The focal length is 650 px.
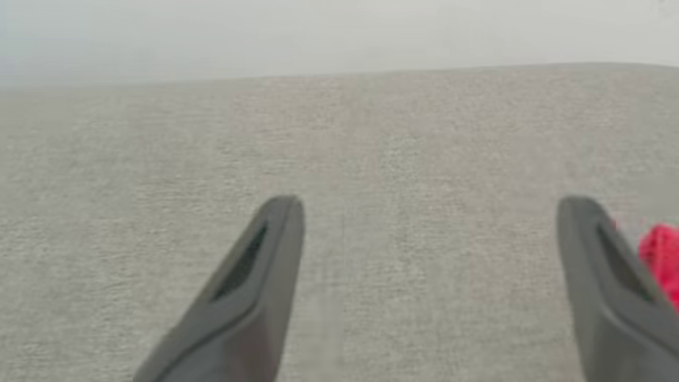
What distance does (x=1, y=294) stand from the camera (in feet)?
0.92

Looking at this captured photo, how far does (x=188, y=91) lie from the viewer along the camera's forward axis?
1.394ft

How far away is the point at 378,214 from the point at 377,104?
0.365ft

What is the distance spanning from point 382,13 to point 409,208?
311mm

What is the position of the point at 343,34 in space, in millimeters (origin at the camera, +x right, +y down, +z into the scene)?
(4, -141, 580)

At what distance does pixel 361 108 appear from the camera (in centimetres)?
38.8

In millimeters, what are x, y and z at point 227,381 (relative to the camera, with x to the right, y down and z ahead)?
(-13, 23, 80)

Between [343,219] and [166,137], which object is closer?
[343,219]

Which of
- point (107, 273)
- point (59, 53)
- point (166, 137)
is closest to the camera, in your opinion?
point (107, 273)

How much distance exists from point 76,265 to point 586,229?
24.6 cm

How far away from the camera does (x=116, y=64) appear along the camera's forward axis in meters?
0.60

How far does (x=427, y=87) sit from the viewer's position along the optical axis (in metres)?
0.41

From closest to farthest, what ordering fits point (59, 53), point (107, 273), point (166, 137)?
point (107, 273) → point (166, 137) → point (59, 53)

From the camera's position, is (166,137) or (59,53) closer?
(166,137)

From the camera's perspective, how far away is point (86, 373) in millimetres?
243

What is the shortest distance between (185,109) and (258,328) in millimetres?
330

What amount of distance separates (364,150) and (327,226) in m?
0.07

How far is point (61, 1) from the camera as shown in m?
0.57

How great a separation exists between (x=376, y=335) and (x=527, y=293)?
65mm

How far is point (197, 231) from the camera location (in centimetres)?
30.0

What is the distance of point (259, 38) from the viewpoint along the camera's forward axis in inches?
23.00

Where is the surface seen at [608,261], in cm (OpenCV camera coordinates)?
(3.9, 1.0, 8.9)
